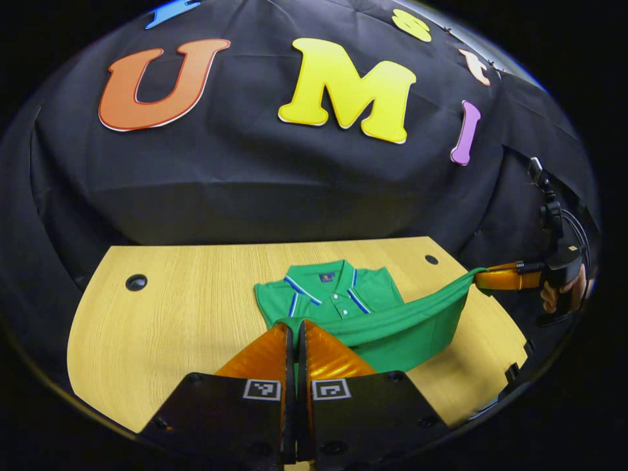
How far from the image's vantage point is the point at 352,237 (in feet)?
2.055

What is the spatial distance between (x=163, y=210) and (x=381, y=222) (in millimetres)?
600

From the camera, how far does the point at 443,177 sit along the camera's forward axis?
578mm

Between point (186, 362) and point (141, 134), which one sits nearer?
point (186, 362)

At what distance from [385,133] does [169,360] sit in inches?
27.27

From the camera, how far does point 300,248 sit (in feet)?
1.799

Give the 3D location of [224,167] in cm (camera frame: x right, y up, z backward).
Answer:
(-18.8, 16.4, -39.2)

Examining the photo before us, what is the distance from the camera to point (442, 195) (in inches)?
24.70

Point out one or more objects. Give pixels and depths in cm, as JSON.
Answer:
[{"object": "table", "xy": [176, 314], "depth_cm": 28.4}]

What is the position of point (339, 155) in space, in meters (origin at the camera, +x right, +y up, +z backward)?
(0.061, 0.212, -0.454)

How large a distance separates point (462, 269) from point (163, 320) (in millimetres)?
846

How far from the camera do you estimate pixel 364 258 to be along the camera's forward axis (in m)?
0.554

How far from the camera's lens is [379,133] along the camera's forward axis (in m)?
0.451

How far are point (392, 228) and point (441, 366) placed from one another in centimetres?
49.6

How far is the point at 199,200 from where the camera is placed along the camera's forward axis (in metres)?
0.412

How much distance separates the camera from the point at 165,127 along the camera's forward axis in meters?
0.290

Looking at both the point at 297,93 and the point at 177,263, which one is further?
the point at 177,263

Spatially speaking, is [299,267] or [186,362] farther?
[299,267]
